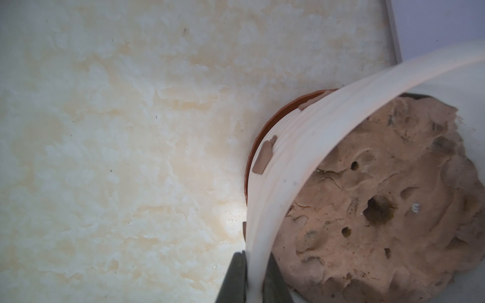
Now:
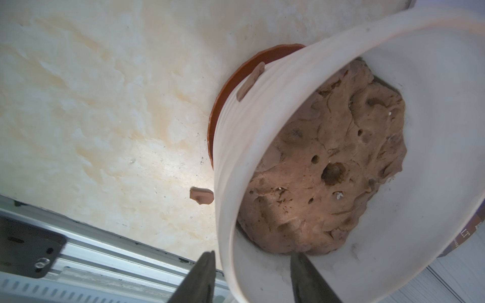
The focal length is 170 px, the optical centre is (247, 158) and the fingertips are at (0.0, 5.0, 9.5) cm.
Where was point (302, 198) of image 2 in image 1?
[376, 263]
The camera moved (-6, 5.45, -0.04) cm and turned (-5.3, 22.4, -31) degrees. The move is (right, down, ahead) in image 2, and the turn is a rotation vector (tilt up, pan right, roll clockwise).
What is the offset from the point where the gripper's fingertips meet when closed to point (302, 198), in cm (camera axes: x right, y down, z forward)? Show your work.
Match in image 1: (376, 263)
Lens distortion: small
Corrected for the turn = (376, 263) rotated by (5.3, -22.4, 31) degrees = (238, 258)
Disparity in x = 238 - 302 = -64 px
Pixels from centre = 238 - 247 = -9 px
Depth = (focal length × move right - pixels from centre × move ahead) / disparity = (170 × (-6) - (-9) × (-0.04)) / (-64) = (-1020 - 0.36) / (-64) = -1020.36 / (-64) = 15.9 cm
Right of the camera ≈ 5.1 cm
Down from the camera ≈ 3.5 cm
Offset = (right, down, depth) - fingertips = (5.1, 3.5, 15.9) - (0.0, 5.0, 9.5) = (5.1, -1.5, 6.4) cm
Between the fingers? no
